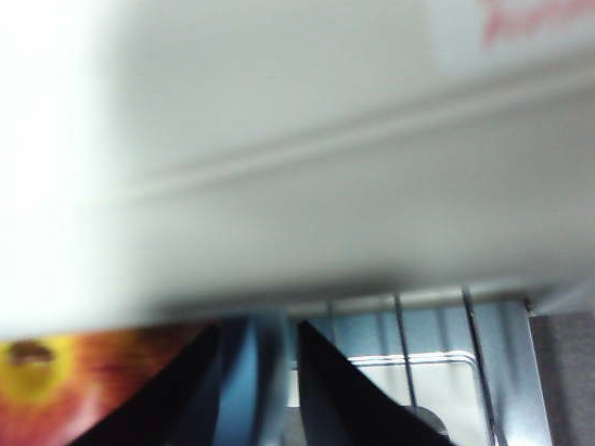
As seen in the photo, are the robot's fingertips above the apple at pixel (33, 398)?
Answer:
Yes
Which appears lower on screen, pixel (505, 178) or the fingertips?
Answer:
The fingertips
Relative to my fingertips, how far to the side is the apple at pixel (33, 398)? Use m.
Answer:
Left 0.062 m
